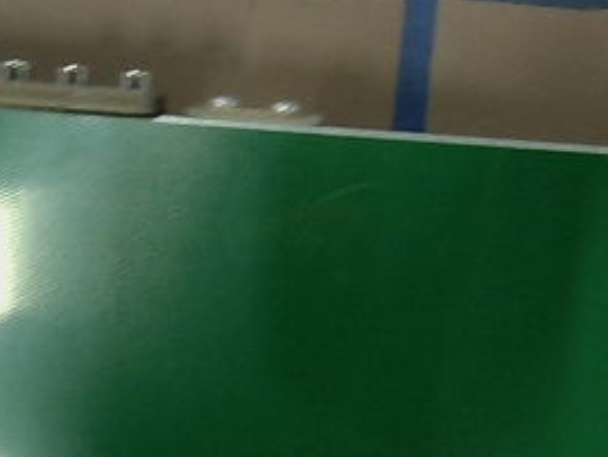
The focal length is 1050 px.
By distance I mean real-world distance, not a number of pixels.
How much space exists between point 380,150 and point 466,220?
2.7cm

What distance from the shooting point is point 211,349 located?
25.4 cm

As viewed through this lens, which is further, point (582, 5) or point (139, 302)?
point (582, 5)

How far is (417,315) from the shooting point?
25.5 centimetres

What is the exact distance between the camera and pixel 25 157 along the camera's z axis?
247 mm

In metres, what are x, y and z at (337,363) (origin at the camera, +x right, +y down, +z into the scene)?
(0.008, 0.033, 0.255)

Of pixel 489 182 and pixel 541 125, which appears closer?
pixel 489 182

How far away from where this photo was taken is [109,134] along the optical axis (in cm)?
24.7

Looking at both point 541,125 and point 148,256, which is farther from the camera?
point 541,125

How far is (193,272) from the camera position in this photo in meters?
0.252

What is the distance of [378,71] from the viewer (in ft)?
1.038

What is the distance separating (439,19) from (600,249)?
96 mm

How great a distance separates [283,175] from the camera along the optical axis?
0.822 ft

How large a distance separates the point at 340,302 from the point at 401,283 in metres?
0.015

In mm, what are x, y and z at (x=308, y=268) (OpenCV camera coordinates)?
(1, 10, 253)

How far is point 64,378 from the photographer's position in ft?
0.830

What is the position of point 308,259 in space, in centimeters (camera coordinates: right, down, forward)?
(0.1, 0.7, 25.3)

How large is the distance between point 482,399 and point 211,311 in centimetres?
7.0

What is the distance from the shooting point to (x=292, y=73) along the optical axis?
12.43 inches

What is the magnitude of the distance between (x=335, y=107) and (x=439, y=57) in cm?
3.4
